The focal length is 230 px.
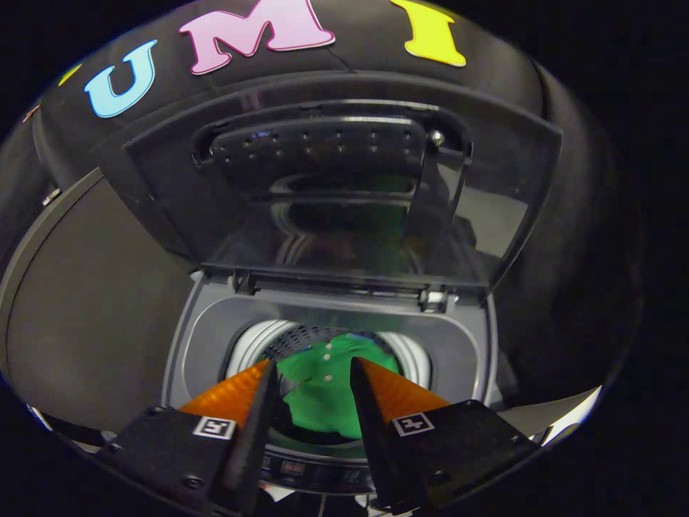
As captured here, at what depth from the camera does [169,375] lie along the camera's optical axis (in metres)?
0.218

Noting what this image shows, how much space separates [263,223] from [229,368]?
270mm

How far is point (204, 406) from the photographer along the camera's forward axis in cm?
6.9

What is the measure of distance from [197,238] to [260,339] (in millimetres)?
196

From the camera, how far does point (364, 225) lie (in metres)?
0.194

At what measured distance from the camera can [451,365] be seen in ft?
0.777

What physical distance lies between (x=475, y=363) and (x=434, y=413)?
177 mm

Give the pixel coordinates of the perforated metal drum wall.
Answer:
(297, 337)

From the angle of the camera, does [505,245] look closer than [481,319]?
Yes

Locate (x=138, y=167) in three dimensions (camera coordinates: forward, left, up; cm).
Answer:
(14.4, 20.5, 11.1)

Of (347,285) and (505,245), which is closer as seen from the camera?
(505,245)

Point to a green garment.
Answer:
(319, 390)

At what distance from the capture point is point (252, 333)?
0.320m

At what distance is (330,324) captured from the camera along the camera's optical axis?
0.976 ft

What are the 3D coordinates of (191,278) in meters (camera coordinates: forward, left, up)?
(0.314, 0.245, -0.038)

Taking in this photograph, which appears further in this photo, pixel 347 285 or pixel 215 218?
pixel 347 285

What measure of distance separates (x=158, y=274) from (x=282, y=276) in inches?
7.48

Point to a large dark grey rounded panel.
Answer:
[85,316]

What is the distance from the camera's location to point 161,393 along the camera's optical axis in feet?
0.667

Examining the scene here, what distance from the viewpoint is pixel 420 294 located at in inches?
9.88

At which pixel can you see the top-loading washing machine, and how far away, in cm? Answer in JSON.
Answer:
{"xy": [207, 337], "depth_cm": 26.2}
